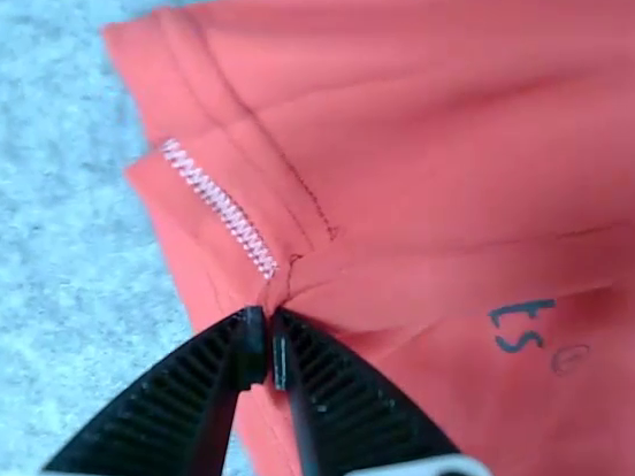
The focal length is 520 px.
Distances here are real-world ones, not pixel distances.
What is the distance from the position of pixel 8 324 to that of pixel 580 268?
0.157 metres

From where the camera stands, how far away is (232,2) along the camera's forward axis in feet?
0.402

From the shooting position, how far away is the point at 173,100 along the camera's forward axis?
0.127 m

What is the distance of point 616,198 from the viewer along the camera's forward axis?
5.38 inches

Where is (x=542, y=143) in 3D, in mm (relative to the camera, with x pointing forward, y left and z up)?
(132, -55, 23)

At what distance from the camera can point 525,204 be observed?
0.448 feet

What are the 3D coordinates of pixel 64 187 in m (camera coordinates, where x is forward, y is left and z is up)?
(0.137, 0.068, 0.013)

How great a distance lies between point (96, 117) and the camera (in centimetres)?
13.4

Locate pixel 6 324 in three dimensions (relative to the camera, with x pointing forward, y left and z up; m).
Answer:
(0.146, 0.089, -0.025)

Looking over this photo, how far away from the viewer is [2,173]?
0.136 meters

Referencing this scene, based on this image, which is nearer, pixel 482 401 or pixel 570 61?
pixel 570 61

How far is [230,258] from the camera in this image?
13.4 centimetres

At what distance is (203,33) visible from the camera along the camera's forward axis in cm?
12.3

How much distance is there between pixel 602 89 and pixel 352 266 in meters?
0.073

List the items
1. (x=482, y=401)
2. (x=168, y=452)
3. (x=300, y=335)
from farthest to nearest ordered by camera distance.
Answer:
1. (x=482, y=401)
2. (x=300, y=335)
3. (x=168, y=452)

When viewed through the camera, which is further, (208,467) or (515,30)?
(515,30)

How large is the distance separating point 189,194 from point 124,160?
0.022 m

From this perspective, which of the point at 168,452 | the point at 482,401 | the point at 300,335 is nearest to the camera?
the point at 168,452

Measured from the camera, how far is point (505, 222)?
0.452 ft

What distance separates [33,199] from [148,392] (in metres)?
0.074

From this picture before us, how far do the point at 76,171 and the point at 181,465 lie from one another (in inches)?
3.50

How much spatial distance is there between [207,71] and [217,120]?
1.2 centimetres

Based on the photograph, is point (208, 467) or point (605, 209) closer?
point (208, 467)
